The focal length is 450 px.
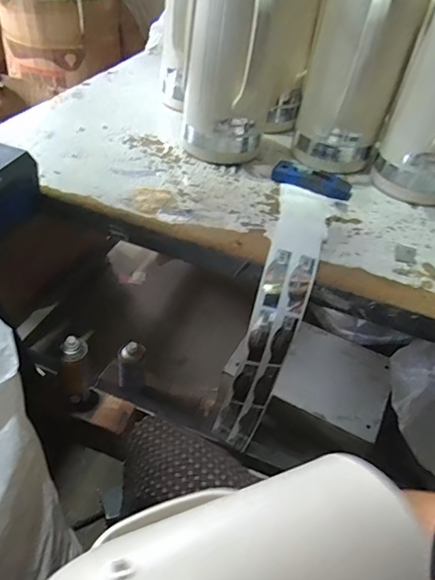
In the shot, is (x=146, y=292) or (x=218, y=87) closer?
(x=218, y=87)

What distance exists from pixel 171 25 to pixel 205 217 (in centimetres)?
46.6

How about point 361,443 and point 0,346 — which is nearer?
point 0,346

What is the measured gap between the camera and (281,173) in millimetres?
834

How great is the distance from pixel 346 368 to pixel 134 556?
98.9 centimetres

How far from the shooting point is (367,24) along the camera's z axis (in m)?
0.741

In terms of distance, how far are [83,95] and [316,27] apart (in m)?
0.498

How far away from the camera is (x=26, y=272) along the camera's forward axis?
1.394m

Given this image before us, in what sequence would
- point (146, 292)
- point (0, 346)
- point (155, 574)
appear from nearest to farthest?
1. point (155, 574)
2. point (0, 346)
3. point (146, 292)

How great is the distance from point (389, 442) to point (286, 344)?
516 mm

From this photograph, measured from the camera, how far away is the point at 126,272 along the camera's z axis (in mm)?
1535

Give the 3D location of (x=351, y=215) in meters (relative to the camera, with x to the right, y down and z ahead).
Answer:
(0.219, -0.120, 0.782)

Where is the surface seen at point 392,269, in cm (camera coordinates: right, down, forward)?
(24.9, -2.7, 67.8)

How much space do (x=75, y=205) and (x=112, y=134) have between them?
0.826ft

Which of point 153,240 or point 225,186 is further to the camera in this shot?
point 225,186

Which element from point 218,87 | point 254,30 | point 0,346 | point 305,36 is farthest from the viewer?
point 305,36

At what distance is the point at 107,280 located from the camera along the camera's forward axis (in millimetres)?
1543

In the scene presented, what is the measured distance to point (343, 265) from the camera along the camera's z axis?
0.670m

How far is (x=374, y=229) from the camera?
757 millimetres

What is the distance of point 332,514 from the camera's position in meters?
0.364

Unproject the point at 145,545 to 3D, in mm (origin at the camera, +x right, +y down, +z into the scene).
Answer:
(-56, 197, 326)

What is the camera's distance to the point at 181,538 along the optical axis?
340 millimetres

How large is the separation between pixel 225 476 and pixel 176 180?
505 mm
